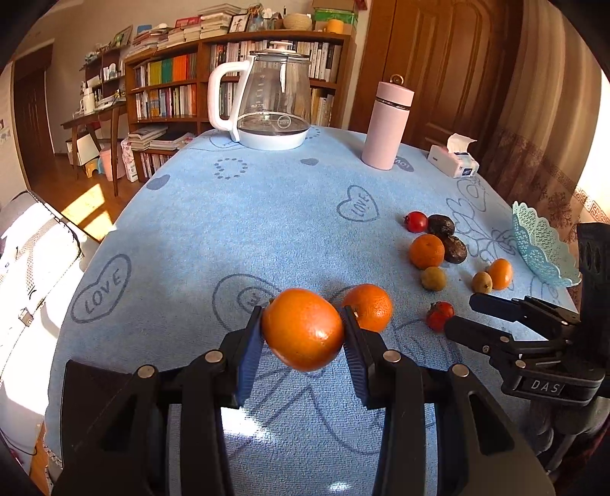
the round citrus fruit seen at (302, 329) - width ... 4.0 centimetres
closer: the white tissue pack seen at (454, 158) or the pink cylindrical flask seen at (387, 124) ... the pink cylindrical flask
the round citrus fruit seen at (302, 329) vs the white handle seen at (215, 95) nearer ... the round citrus fruit
